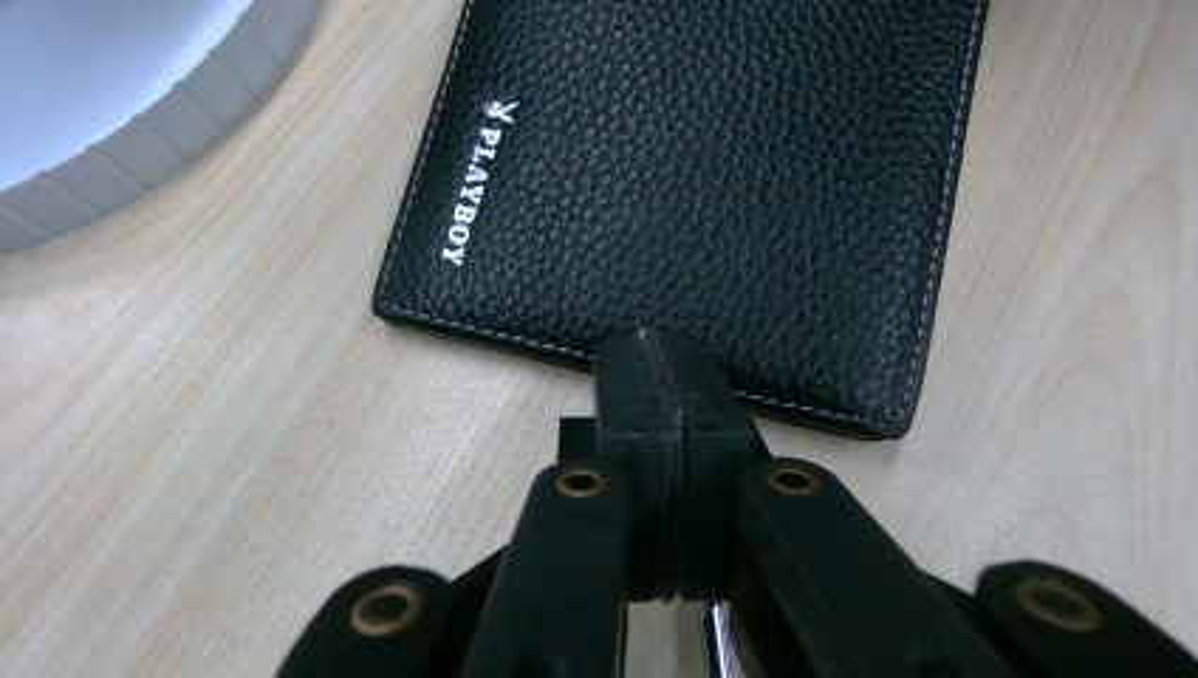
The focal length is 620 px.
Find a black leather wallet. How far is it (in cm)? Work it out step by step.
Location: (685, 176)
Edges: (425, 132), (949, 223)
Size in pixels = √((949 - 425)² + (223 - 132)²) = 532 px
Actual size ≈ 10.2 cm
Distance from the camera = focal length · actual size / size in pixels = 620 · 10.2 / 532 = 11.9 cm
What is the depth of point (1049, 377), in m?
0.116
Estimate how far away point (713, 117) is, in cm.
12.0
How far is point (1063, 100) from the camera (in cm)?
13.5
